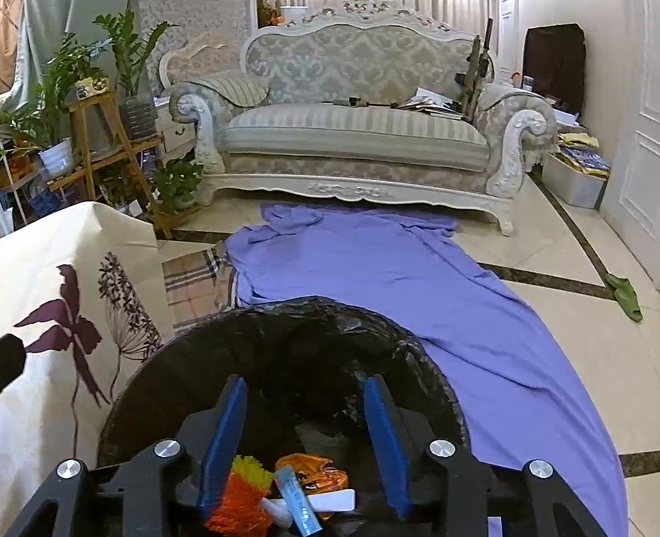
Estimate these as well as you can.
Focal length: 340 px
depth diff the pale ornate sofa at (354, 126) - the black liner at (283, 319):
1108 mm.
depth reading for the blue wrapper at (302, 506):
252 mm.
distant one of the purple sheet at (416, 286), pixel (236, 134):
Pixel (236, 134).
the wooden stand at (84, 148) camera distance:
1043 mm.
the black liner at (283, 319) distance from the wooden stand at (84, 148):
1308 mm.
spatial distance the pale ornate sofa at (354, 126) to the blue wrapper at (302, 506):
1436 mm.
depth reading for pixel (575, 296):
1170 mm.
